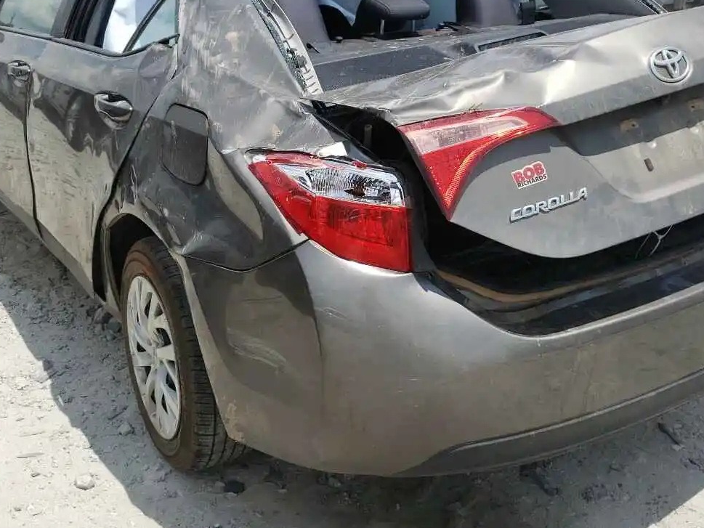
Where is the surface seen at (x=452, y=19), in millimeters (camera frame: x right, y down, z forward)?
(390, -951, 3523)

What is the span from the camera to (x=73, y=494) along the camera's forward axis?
282 cm

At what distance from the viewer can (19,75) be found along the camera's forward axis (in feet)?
11.7

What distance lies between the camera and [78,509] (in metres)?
2.75

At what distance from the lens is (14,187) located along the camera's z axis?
154 inches

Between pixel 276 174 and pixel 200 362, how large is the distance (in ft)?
2.12

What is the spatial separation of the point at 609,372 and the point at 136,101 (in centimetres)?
151

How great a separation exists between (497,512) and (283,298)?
1.01 metres

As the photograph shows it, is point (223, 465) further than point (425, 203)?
Yes

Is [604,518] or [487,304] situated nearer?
[487,304]

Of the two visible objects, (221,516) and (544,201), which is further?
(221,516)

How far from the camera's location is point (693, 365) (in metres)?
2.29

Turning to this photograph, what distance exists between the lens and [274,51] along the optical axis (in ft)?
7.83

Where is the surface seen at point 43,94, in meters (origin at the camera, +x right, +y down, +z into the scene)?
(-1.11, -0.61, 3.33)

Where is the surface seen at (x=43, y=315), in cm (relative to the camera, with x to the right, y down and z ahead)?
(-131, 22, 399)

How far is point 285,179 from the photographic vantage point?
2081mm

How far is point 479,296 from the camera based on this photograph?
6.88 feet

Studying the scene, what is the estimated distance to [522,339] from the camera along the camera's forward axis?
6.75ft

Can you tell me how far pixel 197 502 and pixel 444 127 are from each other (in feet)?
4.64

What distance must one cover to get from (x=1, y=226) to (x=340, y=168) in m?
3.45

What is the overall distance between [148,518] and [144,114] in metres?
1.14
